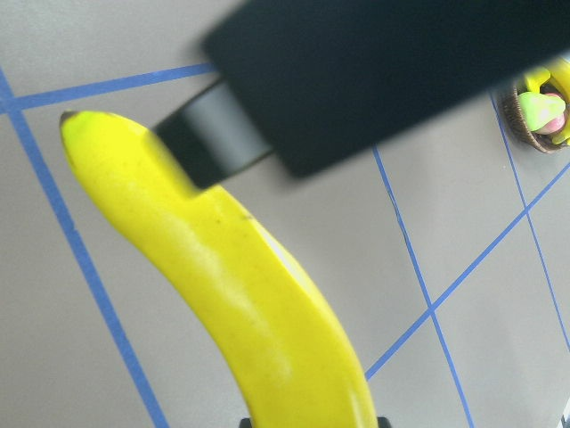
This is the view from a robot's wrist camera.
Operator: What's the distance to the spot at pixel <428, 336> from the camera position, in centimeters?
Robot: 59.6 centimeters from the camera.
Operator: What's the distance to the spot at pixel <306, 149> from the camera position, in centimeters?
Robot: 9.4 centimeters from the camera.
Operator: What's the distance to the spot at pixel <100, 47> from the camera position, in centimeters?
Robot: 35.9 centimeters from the camera.
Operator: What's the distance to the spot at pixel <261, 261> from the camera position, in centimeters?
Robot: 13.5 centimeters from the camera.
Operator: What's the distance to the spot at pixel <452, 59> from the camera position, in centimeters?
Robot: 6.6 centimeters from the camera.
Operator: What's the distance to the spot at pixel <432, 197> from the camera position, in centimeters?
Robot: 64.7 centimeters from the camera.
